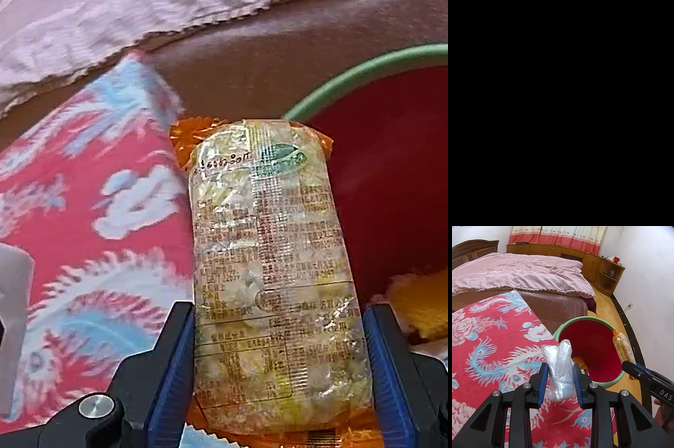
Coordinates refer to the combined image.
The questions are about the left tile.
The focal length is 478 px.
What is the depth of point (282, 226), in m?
0.121
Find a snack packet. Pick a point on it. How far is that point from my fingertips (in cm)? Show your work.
Where the fingertips would meet: pixel (290, 323), depth ≈ 12.9 cm
Snack packet: pixel (275, 275), depth ≈ 11.4 cm
Forward = object depth - fingertip depth = 11.4 - 12.9 = -1.5 cm
Right of the fingertips ≈ -0.4 cm
Down from the fingertips ≈ -1.7 cm
Total distance = √(forward² + right² + down²) = √((-1.5)² + (-0.4)² + (-1.7)²) = 2.3 cm
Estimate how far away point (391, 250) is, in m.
0.415
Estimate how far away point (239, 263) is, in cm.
11.6
